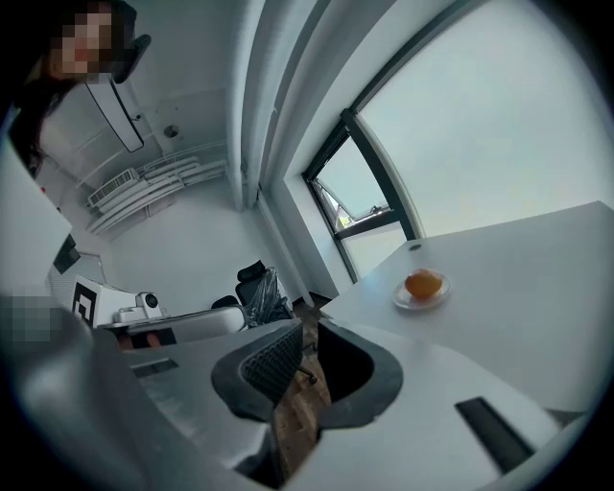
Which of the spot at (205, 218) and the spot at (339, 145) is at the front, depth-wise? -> spot at (339, 145)
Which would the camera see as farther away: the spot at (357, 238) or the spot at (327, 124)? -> spot at (357, 238)
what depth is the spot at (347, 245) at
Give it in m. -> 1.7
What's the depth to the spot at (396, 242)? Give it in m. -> 1.1
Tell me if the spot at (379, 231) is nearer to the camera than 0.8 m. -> Nope
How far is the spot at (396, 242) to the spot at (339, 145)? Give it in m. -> 1.0
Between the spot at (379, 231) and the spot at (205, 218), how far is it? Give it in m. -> 2.5
